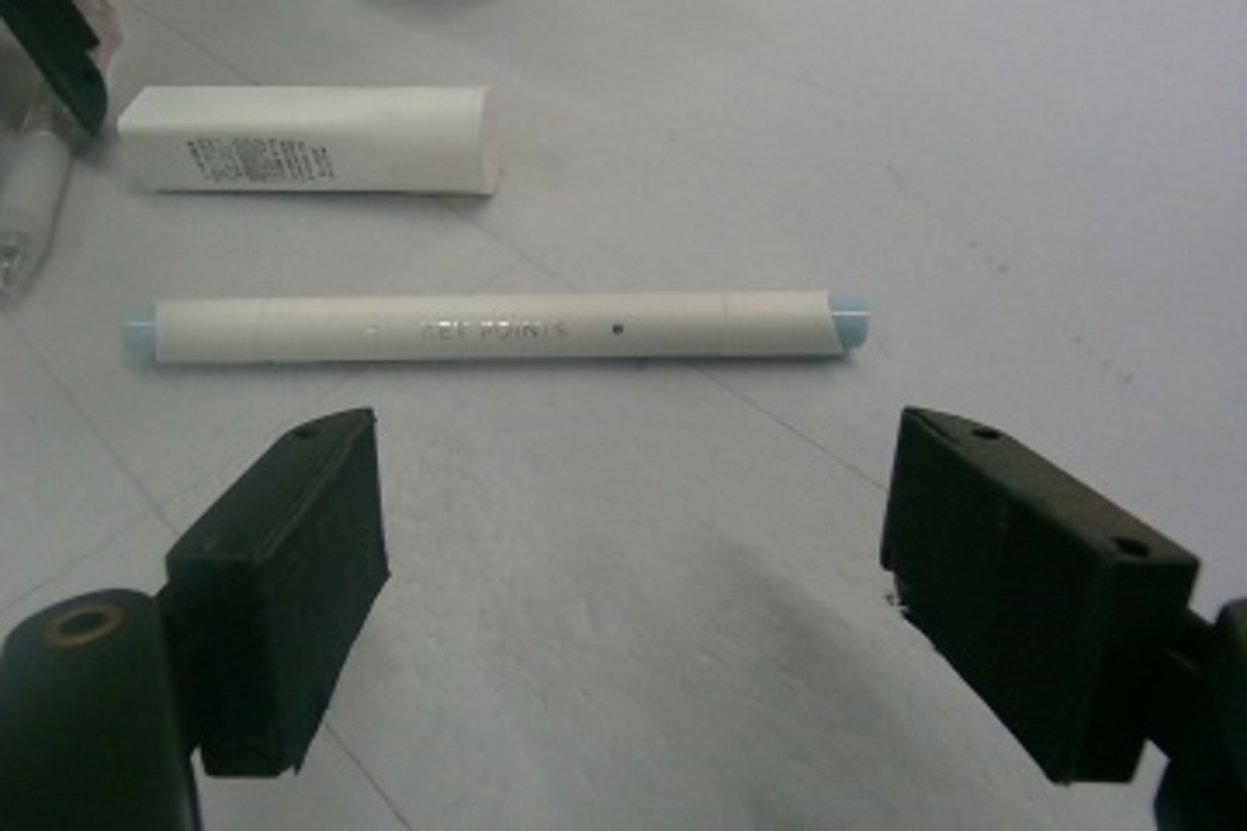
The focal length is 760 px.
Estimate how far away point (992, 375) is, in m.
0.15
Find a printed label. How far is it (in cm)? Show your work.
Location: (233, 161)
Endpoints: (195, 161), (330, 161)
Size in the image = 330 - 195 = 135 px
True size ≈ 3.4 cm
Depth = focal length · true size / size in the image = 760 · 3.4 / 135 = 19.1 cm
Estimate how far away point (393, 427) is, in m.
0.14
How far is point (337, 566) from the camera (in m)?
0.08
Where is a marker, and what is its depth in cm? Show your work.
Location: (743, 323)
Endpoints: (126, 332), (867, 322)
Size in the image = √((867 - 126)² + (332 - 322)²) = 741 px
True size ≈ 14.6 cm
Depth = focal length · true size / size in the image = 760 · 14.6 / 741 = 15.0 cm
